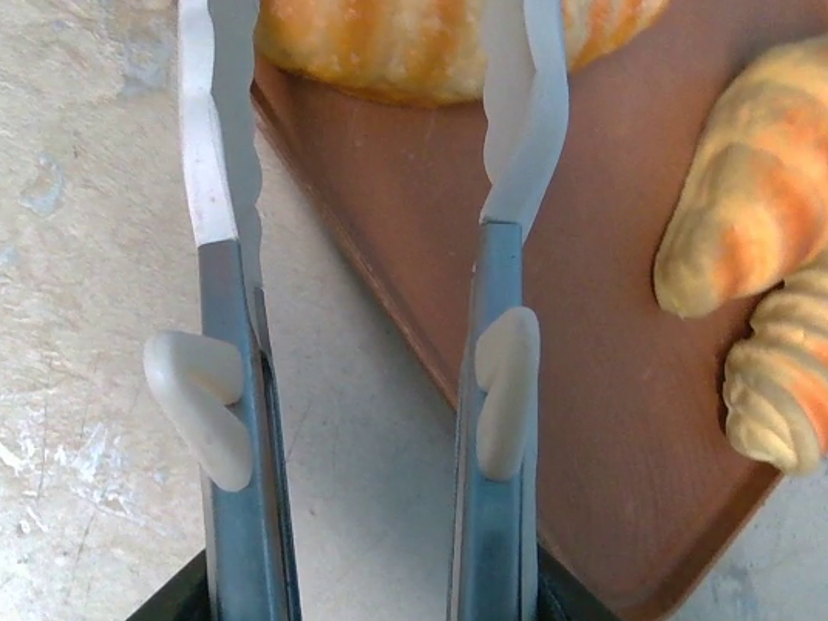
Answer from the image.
Operator: Is the pixel column number of the tray at (x=648, y=493) higher than that of the image's centre column?
Robot: yes
Operator: Looking at this photo directly, which side of the picture is the croissant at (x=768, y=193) on, left or right?
Robot: right
Operator: If only the left half of the picture were kept, would the orange-brown pastry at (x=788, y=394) be cropped out?
Robot: yes
